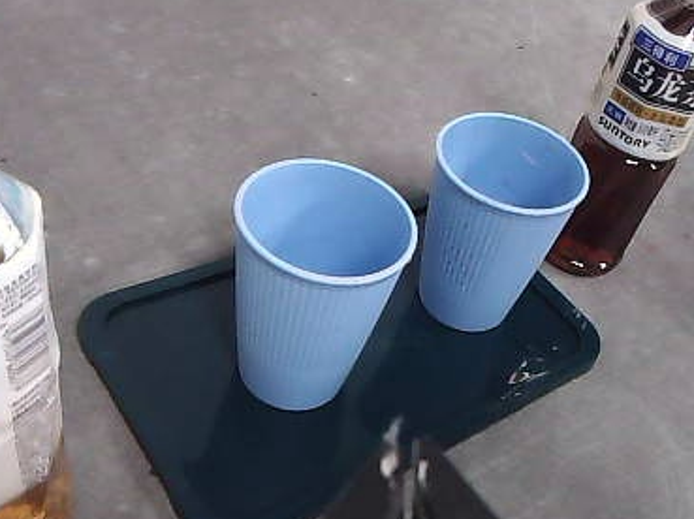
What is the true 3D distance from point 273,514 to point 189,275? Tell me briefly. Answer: About 15.7 centimeters.
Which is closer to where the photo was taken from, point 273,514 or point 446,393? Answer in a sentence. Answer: Point 273,514 is nearer the lens.
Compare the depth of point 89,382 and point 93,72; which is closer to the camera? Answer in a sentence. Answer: Point 89,382 is closer to the camera.
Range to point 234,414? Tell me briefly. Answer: About 43.1 centimeters from the camera.
